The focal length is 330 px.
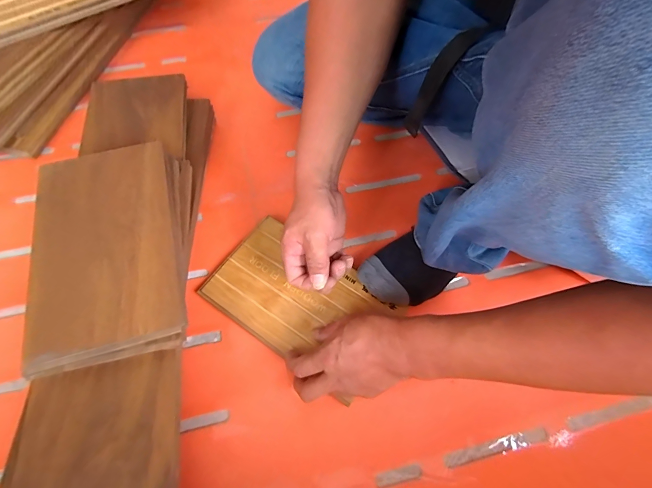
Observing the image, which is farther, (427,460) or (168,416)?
(427,460)

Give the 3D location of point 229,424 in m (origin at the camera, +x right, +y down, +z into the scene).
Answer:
(-0.119, 0.223, 0.409)

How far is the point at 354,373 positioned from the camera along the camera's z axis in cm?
35.5

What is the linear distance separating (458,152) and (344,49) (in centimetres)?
31.5

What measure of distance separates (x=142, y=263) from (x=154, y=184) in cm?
10.6

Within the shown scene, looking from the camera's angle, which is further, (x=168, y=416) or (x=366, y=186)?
(x=366, y=186)

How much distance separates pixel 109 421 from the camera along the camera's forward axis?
34.2cm

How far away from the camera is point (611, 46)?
0.092 m

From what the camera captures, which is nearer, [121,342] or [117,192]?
[121,342]

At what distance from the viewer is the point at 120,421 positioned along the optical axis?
342 millimetres

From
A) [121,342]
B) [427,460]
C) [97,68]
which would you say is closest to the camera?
[121,342]

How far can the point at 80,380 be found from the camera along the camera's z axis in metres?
0.360

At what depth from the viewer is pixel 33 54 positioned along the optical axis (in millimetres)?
558

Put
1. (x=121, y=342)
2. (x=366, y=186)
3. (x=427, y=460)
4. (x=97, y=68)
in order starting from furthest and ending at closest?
1. (x=97, y=68)
2. (x=366, y=186)
3. (x=427, y=460)
4. (x=121, y=342)

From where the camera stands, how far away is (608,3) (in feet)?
0.298

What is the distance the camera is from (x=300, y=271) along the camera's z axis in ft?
1.309

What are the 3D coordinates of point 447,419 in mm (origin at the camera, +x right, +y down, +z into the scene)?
(150, 217, 408)

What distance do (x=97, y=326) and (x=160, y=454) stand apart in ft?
0.470

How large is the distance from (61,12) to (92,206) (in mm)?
440

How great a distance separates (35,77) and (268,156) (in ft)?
1.349

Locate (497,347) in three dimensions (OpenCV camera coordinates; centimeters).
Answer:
(14.6, 8.8, 28.2)

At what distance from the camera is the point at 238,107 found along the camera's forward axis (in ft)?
2.143

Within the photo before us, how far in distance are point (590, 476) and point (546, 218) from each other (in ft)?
1.456
